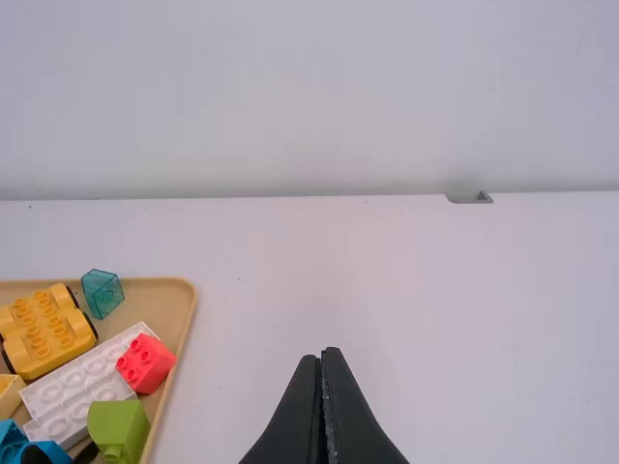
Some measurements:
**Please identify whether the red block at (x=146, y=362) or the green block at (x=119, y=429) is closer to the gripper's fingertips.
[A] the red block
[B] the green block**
[B] the green block

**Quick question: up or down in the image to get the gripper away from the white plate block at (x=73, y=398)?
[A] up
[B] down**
[A] up

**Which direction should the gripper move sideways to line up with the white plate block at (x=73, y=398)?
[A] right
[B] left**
[B] left

